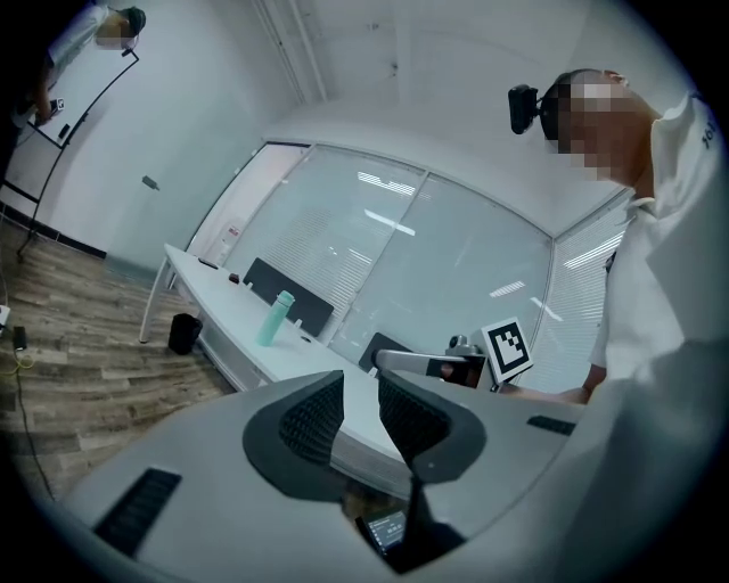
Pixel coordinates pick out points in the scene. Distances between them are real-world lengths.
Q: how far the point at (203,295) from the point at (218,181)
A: About 2.012 metres
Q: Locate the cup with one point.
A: (273,319)
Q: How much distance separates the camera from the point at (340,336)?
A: About 1.111 metres
